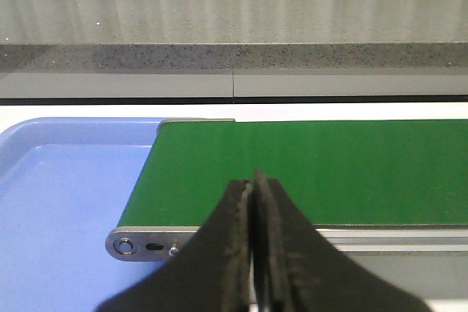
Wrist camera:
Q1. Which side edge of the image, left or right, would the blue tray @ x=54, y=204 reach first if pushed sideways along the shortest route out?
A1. Left

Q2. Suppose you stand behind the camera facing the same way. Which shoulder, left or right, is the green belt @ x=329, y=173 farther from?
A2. Left

